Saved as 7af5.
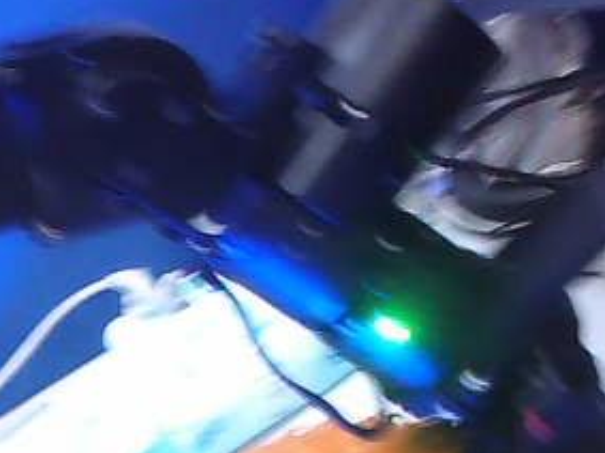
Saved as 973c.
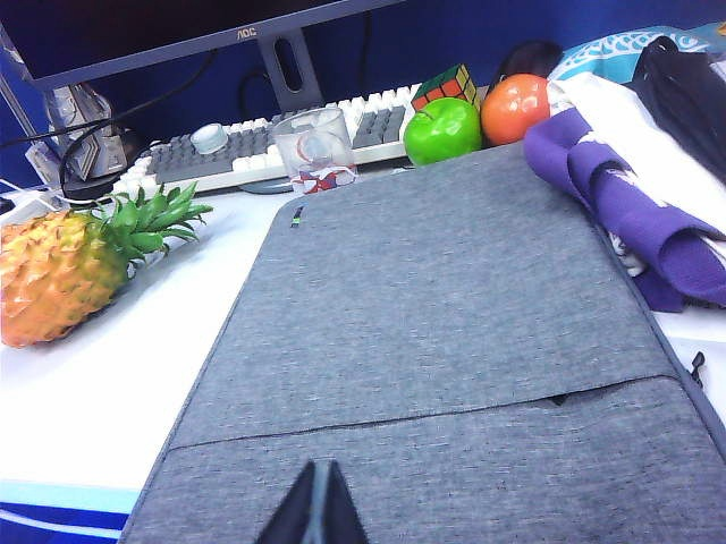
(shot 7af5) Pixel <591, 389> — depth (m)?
0.345 m
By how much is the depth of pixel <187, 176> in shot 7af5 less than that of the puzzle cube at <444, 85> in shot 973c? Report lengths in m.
0.271 m
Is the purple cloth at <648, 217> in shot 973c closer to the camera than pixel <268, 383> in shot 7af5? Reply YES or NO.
YES
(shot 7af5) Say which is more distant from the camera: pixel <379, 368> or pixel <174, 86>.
Pixel <379, 368>
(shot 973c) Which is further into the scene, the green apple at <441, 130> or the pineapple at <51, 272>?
The green apple
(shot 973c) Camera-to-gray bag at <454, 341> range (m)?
0.309 m
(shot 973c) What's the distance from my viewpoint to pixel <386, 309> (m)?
0.353 m
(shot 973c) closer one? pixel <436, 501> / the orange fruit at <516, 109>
Pixel <436, 501>
